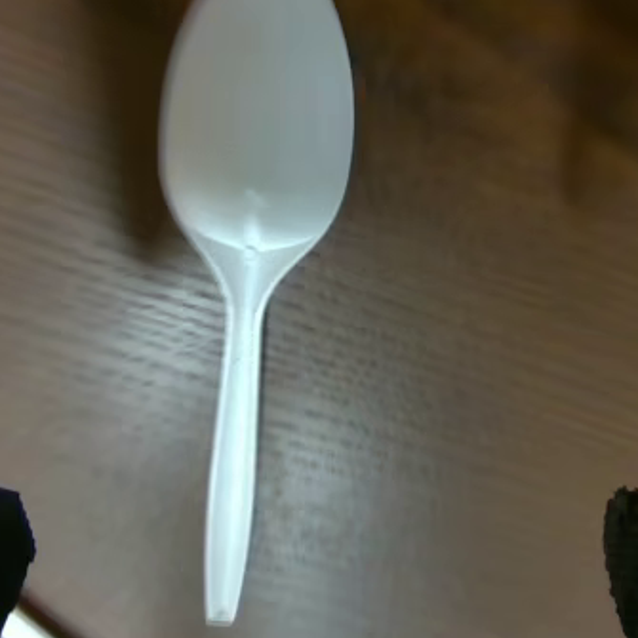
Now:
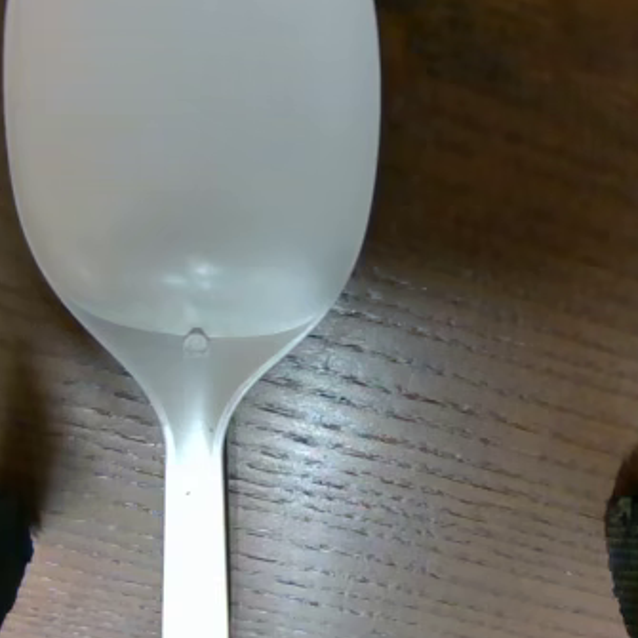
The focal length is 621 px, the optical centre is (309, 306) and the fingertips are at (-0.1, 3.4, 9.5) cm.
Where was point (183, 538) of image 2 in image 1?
[231, 395]
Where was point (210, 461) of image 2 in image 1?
[253, 333]
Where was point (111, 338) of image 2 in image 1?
[202, 243]
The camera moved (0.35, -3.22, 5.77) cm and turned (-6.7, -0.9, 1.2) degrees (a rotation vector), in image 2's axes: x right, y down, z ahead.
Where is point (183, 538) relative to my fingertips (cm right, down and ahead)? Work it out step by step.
Match in image 1: (231, 395)
Lens distortion: small
Without the rotation = (231, 395) rotated by (6.7, 0.9, -1.2) degrees = (243, 323)
Disparity in y = 323 - 538 = -215 px
Pixels from centre = 323 - 306 = 17 px
Depth = (focal length · move down - pixels from centre · move ahead) / disparity = (621 · (-3.22) - 17 · 5.77) / (-215) = (-1999.62 - 98.09) / (-215) = -2097.71 / (-215) = 9.8 cm
Right of the camera = (x - centre x) · depth / focal length = (183 - 309) · 9.8 / 621 = -2.0 cm
Down from the camera = (y - centre y) · depth / focal length = (538 - 306) · 9.8 / 621 = 3.7 cm
Offset = (right, down, depth) - fingertips = (-2.0, 3.7, 9.8) - (-0.1, 3.4, 9.5) = (-1.9, 0.3, 0.3) cm
Would closing now pinch that exact spot? yes
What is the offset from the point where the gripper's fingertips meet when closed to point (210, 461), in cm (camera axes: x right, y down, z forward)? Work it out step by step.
Match in image 1: (253, 333)
Lens distortion: small
Without the rotation = (253, 333) rotated by (6.7, 0.9, -1.2) degrees = (263, 261)
Disparity in y = 261 - 461 = -200 px
Pixels from centre = 261 - 306 = -45 px
Depth = (focal length · move down - pixels from centre · move ahead) / disparity = (621 · (-3.22) - (-45) · 5.77) / (-200) = (-1999.62 - (-259.65)) / (-200) = -1739.97 / (-200) = 8.7 cm
Right of the camera = (x - centre x) · depth / focal length = (210 - 309) · 8.7 / 621 = -1.4 cm
Down from the camera = (y - centre y) · depth / focal length = (461 - 306) · 8.7 / 621 = 2.2 cm
Offset = (right, down, depth) - fingertips = (-1.4, 2.2, 8.7) - (-0.1, 3.4, 9.5) = (-1.3, -1.2, -0.8) cm
Would closing now pinch that exact spot? maybe
